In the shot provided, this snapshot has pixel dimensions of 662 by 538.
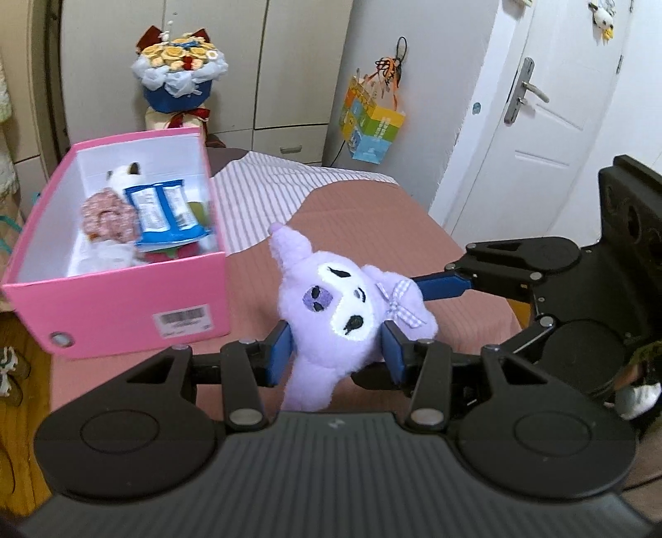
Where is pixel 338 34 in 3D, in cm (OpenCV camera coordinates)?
(1.5, -85.9, 98.2)

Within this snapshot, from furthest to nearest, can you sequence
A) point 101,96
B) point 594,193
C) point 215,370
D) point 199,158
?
point 594,193 > point 101,96 > point 199,158 > point 215,370

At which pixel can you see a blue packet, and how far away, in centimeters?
[163, 211], 31.3 centimeters

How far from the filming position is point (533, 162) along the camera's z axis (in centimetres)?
92.3

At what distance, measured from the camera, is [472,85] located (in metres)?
0.64

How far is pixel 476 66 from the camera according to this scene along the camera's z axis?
61.4 centimetres

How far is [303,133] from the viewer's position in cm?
123.3

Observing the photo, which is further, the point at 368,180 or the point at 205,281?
the point at 368,180

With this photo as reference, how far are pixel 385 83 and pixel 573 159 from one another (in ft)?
3.02

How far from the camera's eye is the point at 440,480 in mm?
39

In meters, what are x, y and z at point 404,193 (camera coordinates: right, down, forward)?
(0.138, -0.123, 0.597)

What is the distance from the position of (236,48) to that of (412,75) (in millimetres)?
590

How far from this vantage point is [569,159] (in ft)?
3.30

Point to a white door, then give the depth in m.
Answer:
[550, 137], 0.865 m

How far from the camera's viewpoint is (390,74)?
826 mm

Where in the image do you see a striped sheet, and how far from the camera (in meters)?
(265, 186), 0.484 meters

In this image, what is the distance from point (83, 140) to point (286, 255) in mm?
1046

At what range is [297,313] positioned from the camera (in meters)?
0.16

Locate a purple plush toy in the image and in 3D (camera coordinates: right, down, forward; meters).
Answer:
[331, 306], at (-0.002, 0.026, 0.159)

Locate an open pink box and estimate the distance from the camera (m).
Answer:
[111,311], 0.196 m

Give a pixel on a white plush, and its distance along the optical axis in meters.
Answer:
(122, 176), 0.331 meters

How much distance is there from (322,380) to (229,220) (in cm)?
32.0

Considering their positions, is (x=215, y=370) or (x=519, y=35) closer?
(x=215, y=370)
